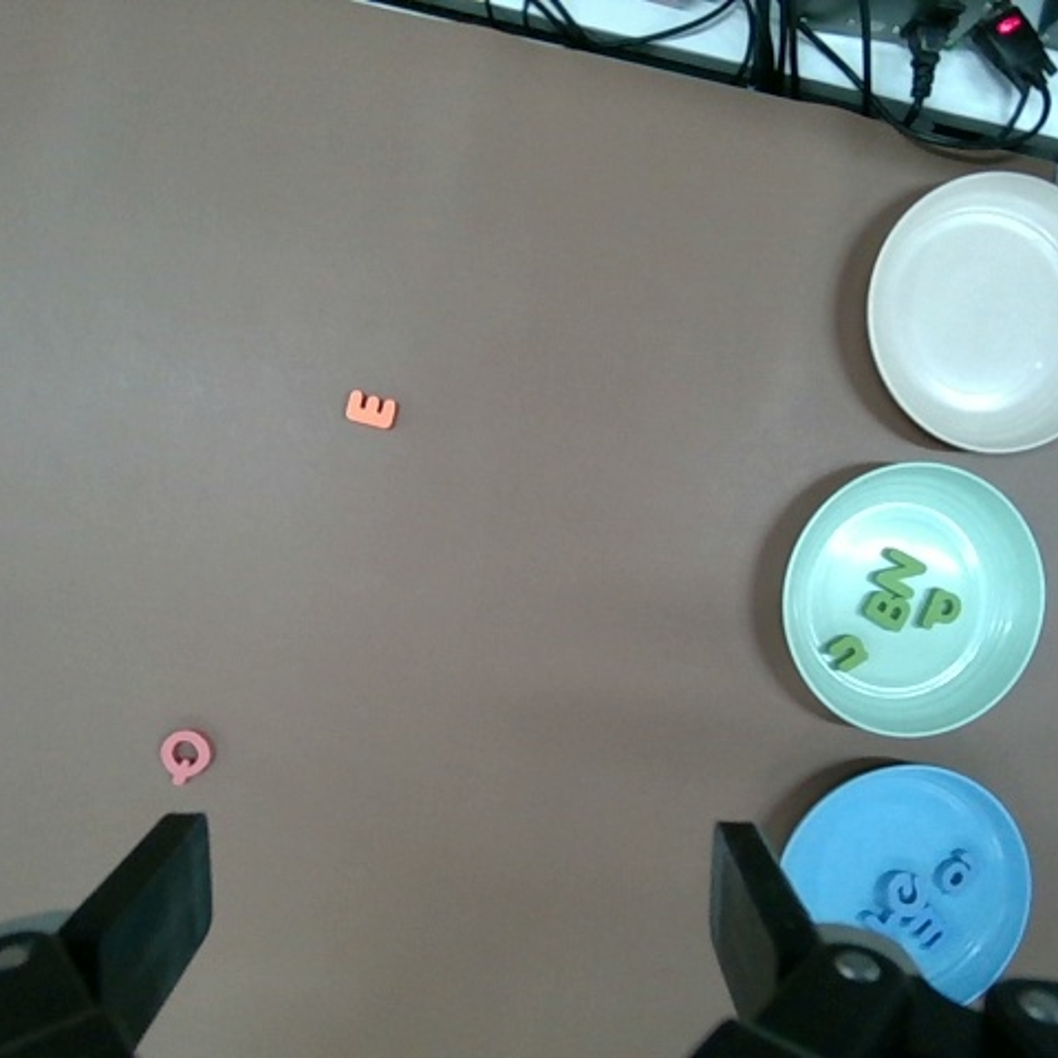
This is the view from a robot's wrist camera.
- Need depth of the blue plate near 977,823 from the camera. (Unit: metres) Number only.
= 0.636
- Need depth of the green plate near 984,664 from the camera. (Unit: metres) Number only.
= 0.628
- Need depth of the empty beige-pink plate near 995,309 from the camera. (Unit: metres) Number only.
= 0.623
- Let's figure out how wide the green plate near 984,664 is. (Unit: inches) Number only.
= 7.7
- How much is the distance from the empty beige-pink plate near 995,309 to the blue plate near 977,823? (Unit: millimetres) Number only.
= 382
